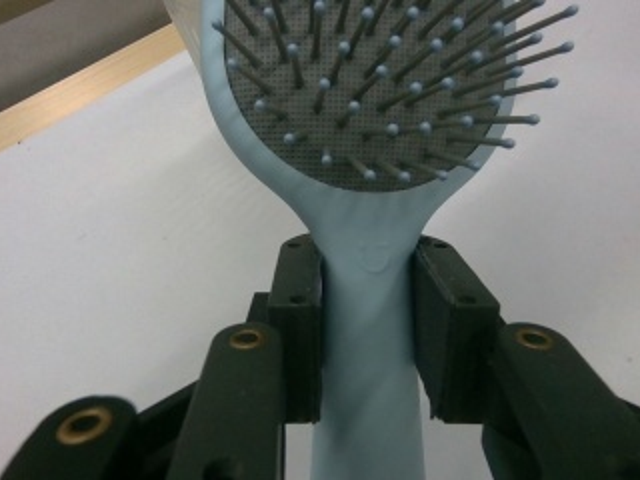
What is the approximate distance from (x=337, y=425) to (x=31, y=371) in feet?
0.601

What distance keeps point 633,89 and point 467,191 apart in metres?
0.133

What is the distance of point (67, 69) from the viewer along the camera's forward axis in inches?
68.23

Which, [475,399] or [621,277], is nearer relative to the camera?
[475,399]

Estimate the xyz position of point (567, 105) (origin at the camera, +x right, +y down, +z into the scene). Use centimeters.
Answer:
(14.9, -8.2, 25.8)

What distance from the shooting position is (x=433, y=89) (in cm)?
8.2

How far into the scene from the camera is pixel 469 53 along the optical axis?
8.4cm

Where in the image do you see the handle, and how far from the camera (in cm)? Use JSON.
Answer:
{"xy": [369, 339], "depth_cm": 8.9}

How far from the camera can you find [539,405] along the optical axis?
55mm

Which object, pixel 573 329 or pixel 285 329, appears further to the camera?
pixel 573 329

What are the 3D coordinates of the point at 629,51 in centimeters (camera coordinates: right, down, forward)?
(20.3, -12.4, 27.9)

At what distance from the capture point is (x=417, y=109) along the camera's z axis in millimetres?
85

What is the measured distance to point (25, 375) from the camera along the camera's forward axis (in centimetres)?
20.4

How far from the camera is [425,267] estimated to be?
3.40 inches

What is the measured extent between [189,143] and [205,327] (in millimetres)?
136

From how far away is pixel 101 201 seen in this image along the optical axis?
267 millimetres

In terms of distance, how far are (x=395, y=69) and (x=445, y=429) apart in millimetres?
138

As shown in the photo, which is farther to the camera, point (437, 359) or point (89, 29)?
point (89, 29)
